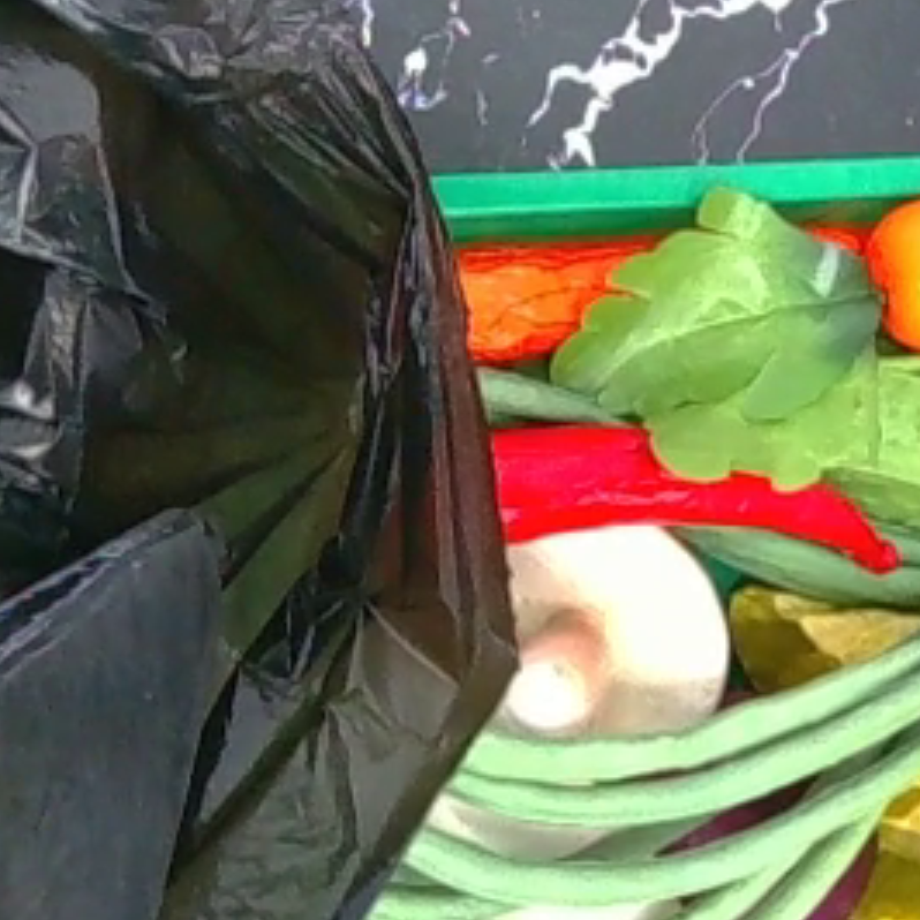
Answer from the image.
Q: If the picture stays fixed, which way must the frame move to put the leaf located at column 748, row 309 in the centre, right or left?
A: right
Q: Suppose the photo fades out column by column, beginning on the right. Is the leaf gone before the middle of the picture?
A: yes
